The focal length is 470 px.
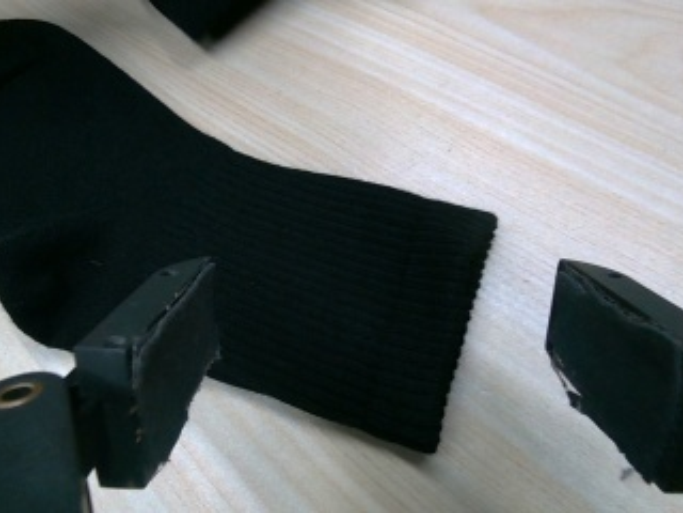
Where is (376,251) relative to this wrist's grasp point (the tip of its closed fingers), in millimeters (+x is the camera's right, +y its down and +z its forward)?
(2, -8, 30)

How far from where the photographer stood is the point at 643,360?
7.0cm

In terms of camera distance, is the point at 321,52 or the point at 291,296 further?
the point at 321,52

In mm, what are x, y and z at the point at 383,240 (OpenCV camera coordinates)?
(13, -5, 143)

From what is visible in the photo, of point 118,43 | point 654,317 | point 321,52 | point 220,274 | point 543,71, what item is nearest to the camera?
point 654,317

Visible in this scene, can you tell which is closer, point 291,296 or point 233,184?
point 291,296

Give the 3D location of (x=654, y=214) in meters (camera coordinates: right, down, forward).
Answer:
(0.094, -0.013, 0.139)

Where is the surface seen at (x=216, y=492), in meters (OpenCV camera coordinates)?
(-0.033, 0.063, 0.123)

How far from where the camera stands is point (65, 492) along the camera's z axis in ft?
0.150

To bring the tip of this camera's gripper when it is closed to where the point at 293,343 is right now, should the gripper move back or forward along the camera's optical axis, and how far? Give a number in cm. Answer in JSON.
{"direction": "forward", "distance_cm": 2.2}

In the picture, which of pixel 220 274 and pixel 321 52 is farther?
pixel 321 52

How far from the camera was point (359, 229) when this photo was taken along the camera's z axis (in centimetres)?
14.6

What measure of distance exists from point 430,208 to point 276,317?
0.058 meters

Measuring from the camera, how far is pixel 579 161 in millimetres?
151

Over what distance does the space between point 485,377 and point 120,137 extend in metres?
0.158

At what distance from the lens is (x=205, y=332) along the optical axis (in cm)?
8.8

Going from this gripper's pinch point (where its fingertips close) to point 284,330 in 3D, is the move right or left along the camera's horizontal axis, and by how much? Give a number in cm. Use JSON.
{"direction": "left", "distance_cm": 2.5}

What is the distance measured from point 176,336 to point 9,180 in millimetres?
153

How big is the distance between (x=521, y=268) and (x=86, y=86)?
7.40 inches

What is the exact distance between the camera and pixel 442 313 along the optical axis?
13.0 cm

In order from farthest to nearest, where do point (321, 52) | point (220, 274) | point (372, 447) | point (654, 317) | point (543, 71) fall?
point (321, 52), point (543, 71), point (220, 274), point (372, 447), point (654, 317)

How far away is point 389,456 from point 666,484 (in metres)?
0.067

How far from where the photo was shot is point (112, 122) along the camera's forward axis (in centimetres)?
18.5

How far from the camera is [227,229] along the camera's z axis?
154 millimetres

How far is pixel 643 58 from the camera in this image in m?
0.165

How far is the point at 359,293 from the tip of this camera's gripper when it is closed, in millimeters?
26

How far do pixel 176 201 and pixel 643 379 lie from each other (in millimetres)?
145
